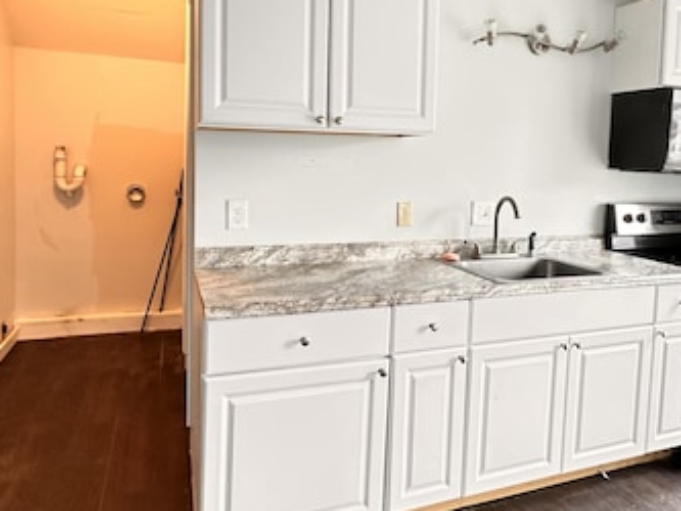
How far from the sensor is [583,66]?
283cm

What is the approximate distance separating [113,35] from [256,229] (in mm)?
2293

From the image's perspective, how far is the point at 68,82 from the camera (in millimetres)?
3943

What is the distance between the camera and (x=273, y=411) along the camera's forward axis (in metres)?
1.88

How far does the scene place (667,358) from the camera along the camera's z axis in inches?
95.5

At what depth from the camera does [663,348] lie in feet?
7.90

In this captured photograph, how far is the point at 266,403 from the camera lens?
6.13ft

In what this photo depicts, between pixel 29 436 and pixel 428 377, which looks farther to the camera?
pixel 29 436

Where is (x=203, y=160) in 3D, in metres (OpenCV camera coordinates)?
(-0.56, -0.41, 2.33)

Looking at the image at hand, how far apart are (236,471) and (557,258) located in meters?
1.74

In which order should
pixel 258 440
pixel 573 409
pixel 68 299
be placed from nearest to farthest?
pixel 258 440 < pixel 573 409 < pixel 68 299

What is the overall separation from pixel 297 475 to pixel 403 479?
15.8 inches

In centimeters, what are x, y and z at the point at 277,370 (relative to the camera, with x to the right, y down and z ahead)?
(-19, 36, 186)

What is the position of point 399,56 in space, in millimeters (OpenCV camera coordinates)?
(242, -803, 2141)

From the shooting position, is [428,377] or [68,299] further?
[68,299]

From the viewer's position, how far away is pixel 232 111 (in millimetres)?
2001

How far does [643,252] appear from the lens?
2974 millimetres

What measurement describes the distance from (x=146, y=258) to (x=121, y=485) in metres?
2.15

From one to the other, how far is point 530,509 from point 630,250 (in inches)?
58.5

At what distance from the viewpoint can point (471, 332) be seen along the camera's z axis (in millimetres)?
2082

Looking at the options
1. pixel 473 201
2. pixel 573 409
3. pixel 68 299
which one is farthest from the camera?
pixel 68 299

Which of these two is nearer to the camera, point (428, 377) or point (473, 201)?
point (428, 377)

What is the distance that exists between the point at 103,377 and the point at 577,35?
332cm
